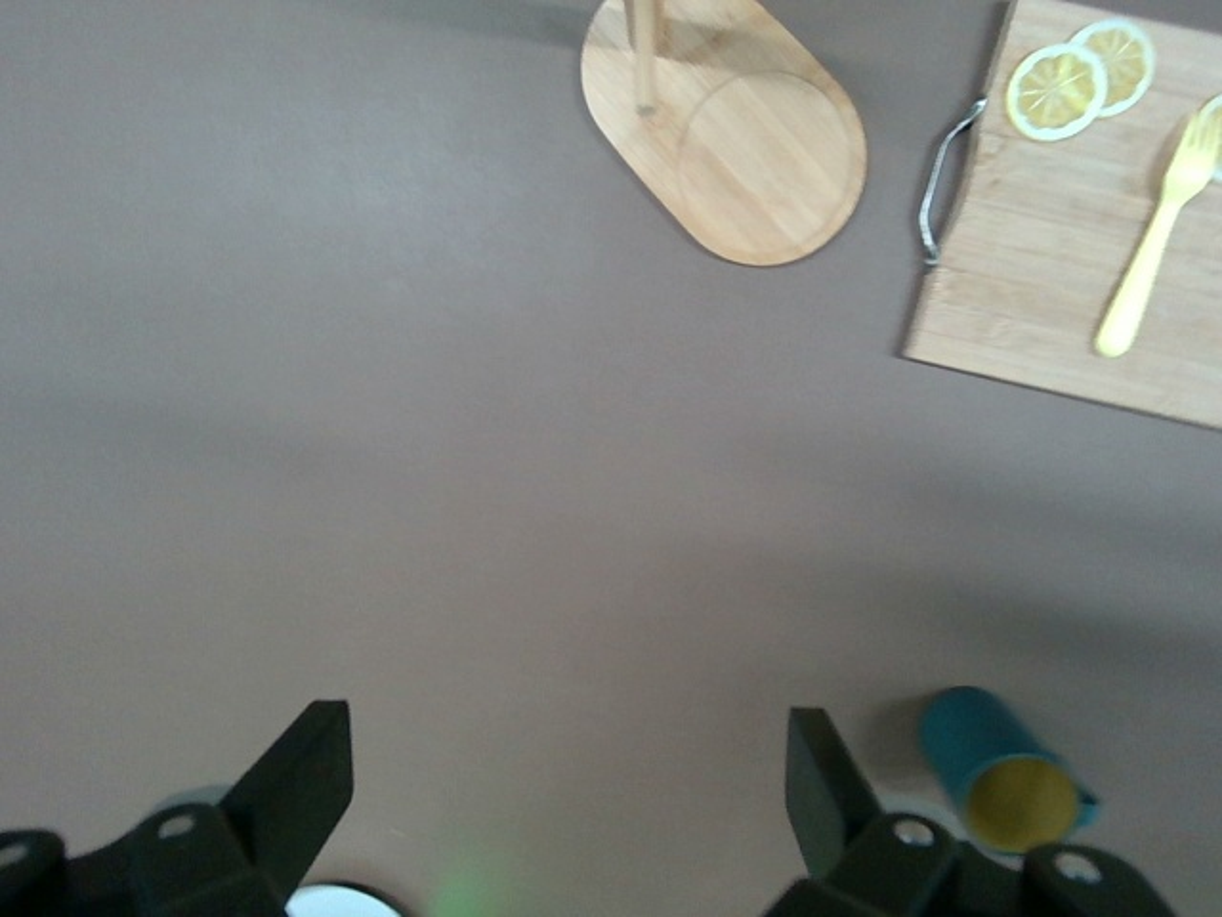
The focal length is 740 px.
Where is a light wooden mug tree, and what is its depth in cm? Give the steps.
Position in the image: (711, 100)
Edges: (645, 184), (801, 46)
Apparent size = √((801 - 645)² + (184 - 46)²) = 208 px
Physical size ≈ 13.7 cm
Depth = focal length × physical size / apparent size = 740 × 13.7 / 208 = 48.7 cm
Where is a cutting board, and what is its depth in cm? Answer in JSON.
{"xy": [1045, 224], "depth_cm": 50.1}
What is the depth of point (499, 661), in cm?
60.7
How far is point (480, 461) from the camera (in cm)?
57.2
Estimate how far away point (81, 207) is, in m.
0.55
